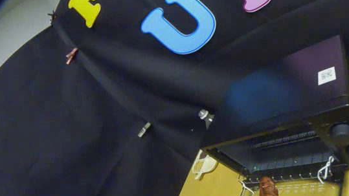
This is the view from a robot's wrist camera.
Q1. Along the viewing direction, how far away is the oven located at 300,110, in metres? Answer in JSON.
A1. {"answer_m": 0.266}

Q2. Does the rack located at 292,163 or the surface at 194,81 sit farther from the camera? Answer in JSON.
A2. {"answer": "surface at 194,81"}

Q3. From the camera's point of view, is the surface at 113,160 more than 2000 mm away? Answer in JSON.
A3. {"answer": false}

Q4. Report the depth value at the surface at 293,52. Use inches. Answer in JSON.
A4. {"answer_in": 27.4}

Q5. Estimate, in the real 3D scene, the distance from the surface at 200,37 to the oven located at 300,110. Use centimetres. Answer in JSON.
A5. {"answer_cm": 68.8}

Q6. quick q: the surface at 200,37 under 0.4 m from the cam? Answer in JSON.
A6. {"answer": false}

